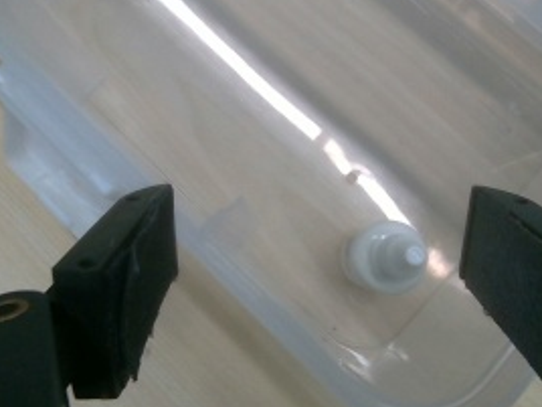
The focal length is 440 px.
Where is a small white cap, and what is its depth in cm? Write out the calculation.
Location: (387, 250)
Opposite edges: (346, 257), (425, 257)
Size in the image = 425 - 346 = 79 px
True size ≈ 4.0 cm
Depth = focal length · true size / size in the image = 440 · 4.0 / 79 = 22.3 cm
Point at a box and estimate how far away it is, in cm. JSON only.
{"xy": [324, 79], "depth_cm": 24.9}
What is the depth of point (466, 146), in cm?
24.1
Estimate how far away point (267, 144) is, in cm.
24.4
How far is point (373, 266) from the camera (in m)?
0.23
